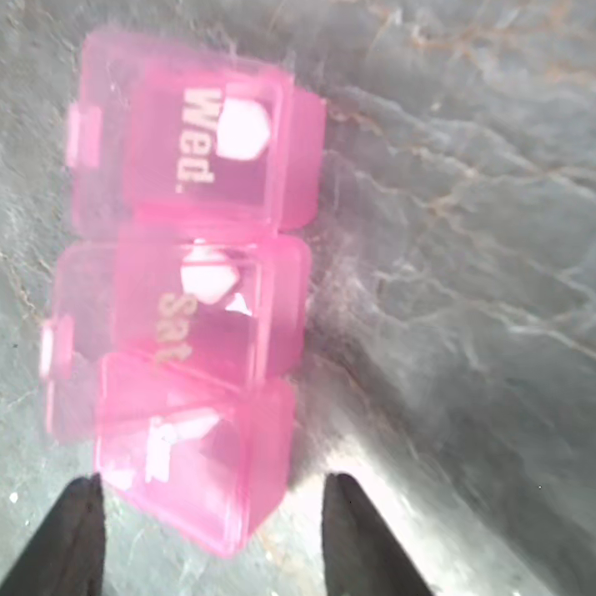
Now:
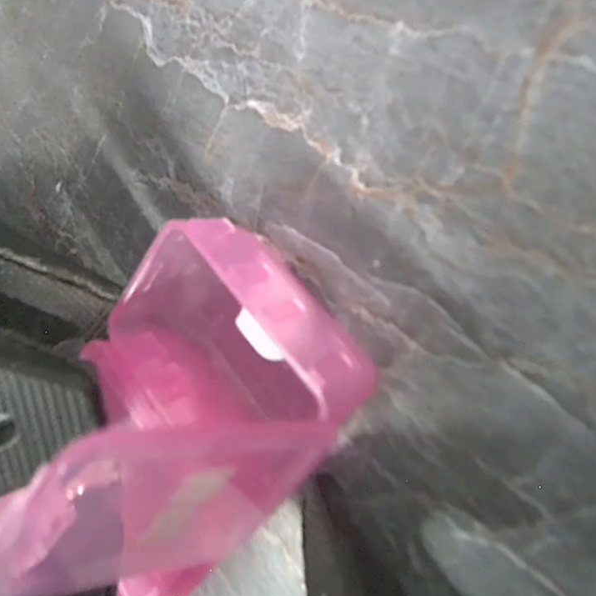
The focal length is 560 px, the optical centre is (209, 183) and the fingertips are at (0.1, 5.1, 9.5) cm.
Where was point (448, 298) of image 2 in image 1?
[504, 126]
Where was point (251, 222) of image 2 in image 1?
[314, 88]
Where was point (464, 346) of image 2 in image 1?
[518, 165]
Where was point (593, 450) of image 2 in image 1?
out of view
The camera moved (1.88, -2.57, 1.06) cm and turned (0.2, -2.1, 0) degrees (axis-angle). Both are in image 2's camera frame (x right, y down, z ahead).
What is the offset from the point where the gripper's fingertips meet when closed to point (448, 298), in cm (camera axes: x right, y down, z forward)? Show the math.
In image 1: (504, 126)
Lens distortion: small
With the camera's turn undone = (504, 126) rotated by (-0.2, 2.1, 0) degrees = (531, 127)
Shift in y = 127 - 298 = -171 px
Pixels from centre = 127 - 183 = -56 px
Depth = (focal length * move down - pixels from centre * move ahead) / shift = (560 * (-2.57) - (-56) * 1.06) / (-171) = (-1439.2 - (-59.36)) / (-171) = -1379.84 / (-171) = 8.1 cm
Right of the camera ~ 3.5 cm
Down from the camera ~ 1.5 cm
From the fingertips = (right, down, depth) - fingertips = (3.5, 1.5, 8.1) - (0.1, 5.1, 9.5) = (3.4, -3.6, -1.4) cm
Is that point where the fingertips would close? no
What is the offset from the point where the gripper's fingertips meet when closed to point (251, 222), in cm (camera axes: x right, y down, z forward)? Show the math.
In image 1: (314, 88)
Lens distortion: small
With the camera's turn undone = (314, 88) rotated by (-0.2, 2.1, 0) degrees = (335, 89)
Shift in y = 89 - 222 = -133 px
Pixels from centre = 89 - 183 = -94 px
Depth = (focal length * move down - pixels from centre * move ahead) / shift = (560 * (-2.57) - (-94) * 1.06) / (-133) = (-1439.2 - (-99.64)) / (-133) = -1339.56 / (-133) = 10.1 cm
Right of the camera = (x - centre x) * depth / focal length = (251 - 209) * 10.1 / 560 = 0.8 cm
Down from the camera = (y - centre y) * depth / focal length = (222 - 183) * 10.1 / 560 = 0.7 cm
From the fingertips = (right, down, depth) - fingertips = (0.8, 0.7, 10.1) - (0.1, 5.1, 9.5) = (0.7, -4.4, 0.6) cm
Is that point where the fingertips would close? no
